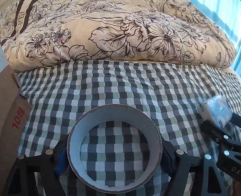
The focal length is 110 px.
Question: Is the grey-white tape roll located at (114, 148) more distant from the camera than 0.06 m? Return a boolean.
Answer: true

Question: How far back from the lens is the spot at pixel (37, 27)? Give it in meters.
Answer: approximately 0.213 m

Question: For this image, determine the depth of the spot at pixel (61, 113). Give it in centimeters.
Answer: approximately 12.5 cm

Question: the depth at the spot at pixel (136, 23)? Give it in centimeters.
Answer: approximately 17.9 cm

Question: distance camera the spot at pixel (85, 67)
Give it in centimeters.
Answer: approximately 17.9 cm

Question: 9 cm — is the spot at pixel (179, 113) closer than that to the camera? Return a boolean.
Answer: false

